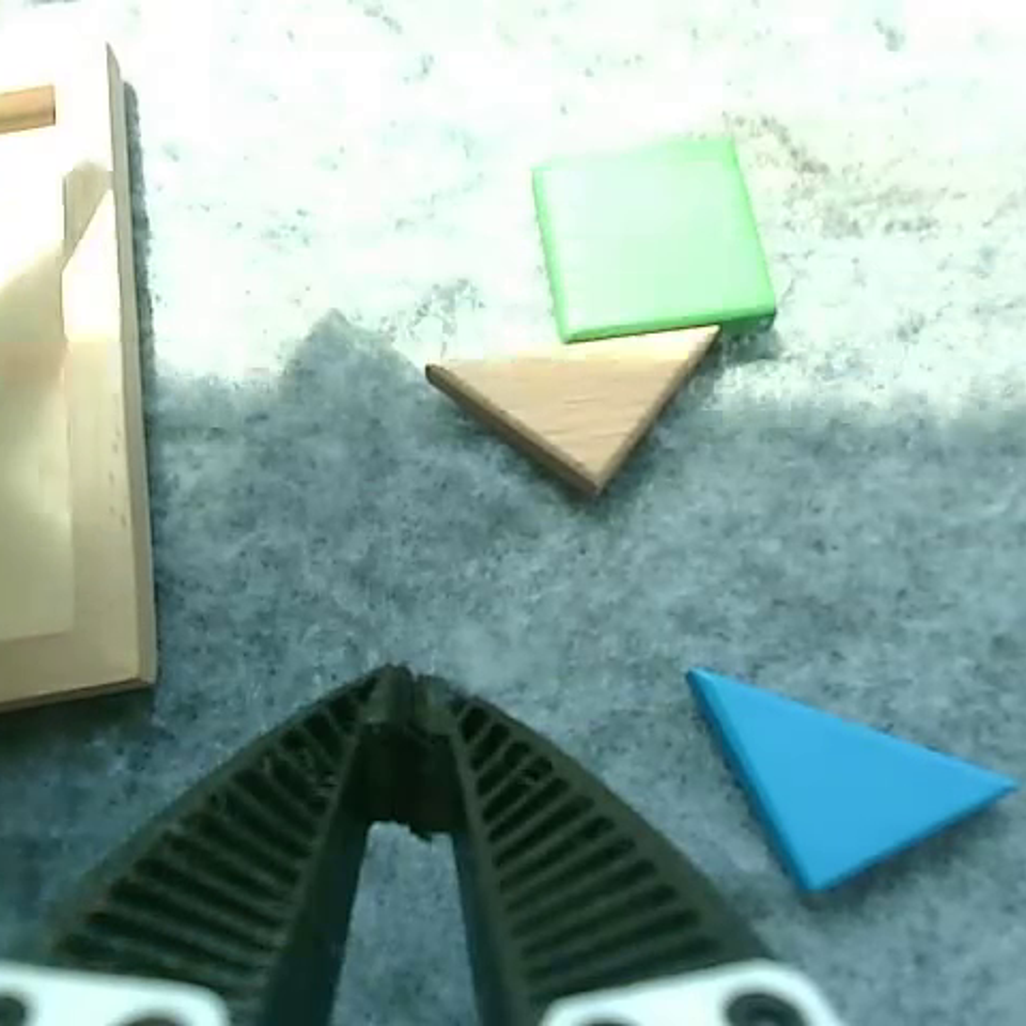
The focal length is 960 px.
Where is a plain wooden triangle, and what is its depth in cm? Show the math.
Location: (588, 409)
Endpoints: (571, 344), (589, 495)
Apparent span = √((589 − 571)² + (495 − 344)²) = 152 px
True span ≈ 2.5 cm
Depth = focal length × true span ÷ apparent span = 960 × 2.5 ÷ 152 = 15.8 cm
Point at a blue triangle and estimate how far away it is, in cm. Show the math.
Location: (845, 781)
Endpoints: (797, 881), (854, 722)
Apparent span = √((854 − 797)² + (881 − 722)²) = 169 px
True span ≈ 2.4 cm
Depth = focal length × true span ÷ apparent span = 960 × 2.4 ÷ 169 = 13.6 cm
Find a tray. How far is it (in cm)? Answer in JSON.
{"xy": [118, 428], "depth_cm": 15.7}
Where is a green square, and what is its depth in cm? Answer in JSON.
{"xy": [653, 238], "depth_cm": 16.2}
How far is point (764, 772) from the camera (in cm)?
13.9
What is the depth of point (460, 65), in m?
0.185
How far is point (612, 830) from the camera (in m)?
0.096
